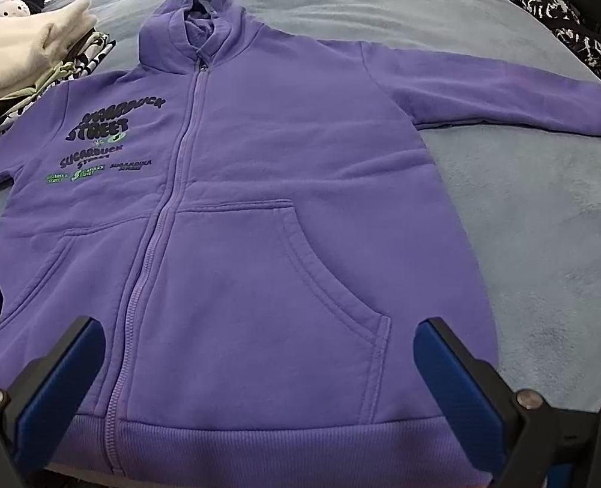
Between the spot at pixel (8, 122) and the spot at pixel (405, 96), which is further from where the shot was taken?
spot at pixel (8, 122)

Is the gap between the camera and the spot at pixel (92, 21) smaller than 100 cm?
yes

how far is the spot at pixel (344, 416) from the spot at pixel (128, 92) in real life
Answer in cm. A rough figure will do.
52

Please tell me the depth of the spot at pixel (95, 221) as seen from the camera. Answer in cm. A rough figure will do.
32

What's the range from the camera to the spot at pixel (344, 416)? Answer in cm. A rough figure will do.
20

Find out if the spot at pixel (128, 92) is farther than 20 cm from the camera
yes

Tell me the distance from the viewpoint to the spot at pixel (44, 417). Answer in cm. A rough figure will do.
7

